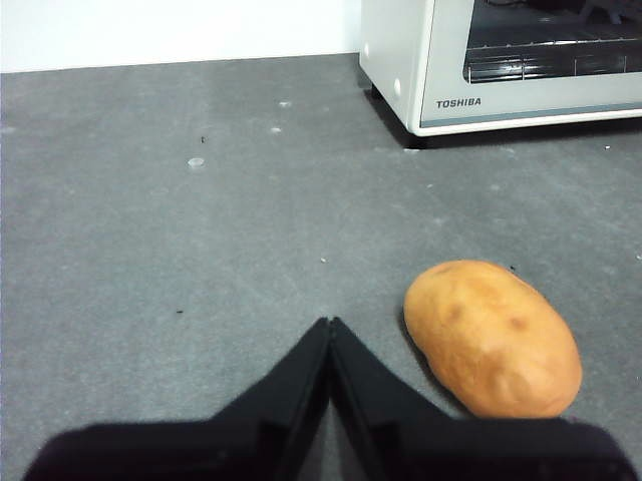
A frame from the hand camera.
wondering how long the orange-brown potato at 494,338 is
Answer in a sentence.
That's around 9.0 centimetres.
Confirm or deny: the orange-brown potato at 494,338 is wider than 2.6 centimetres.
yes
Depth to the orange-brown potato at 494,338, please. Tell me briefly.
19.5 centimetres from the camera.
